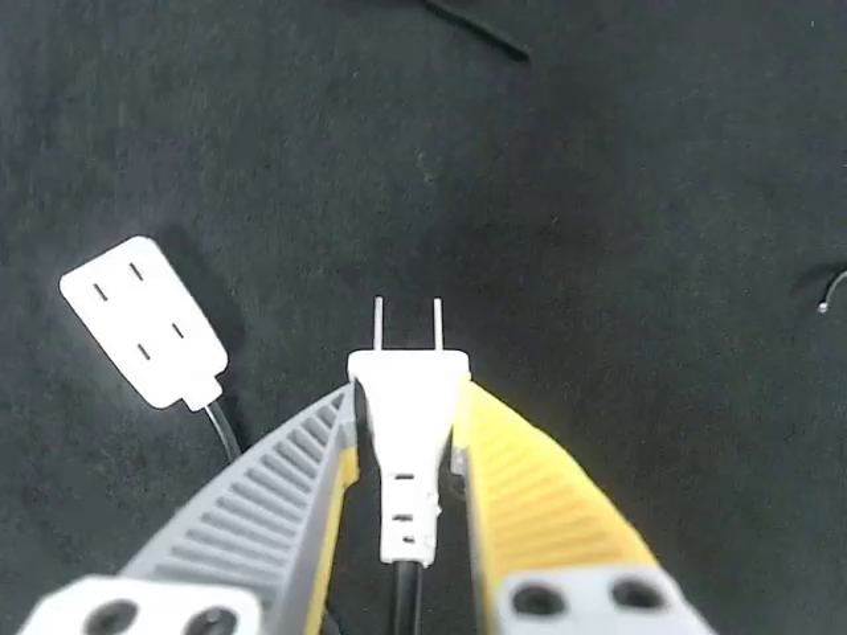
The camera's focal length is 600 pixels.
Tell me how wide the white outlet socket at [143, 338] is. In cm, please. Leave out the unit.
3.1

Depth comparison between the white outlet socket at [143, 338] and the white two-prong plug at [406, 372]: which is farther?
white outlet socket

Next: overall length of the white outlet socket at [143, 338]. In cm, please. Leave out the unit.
5.8

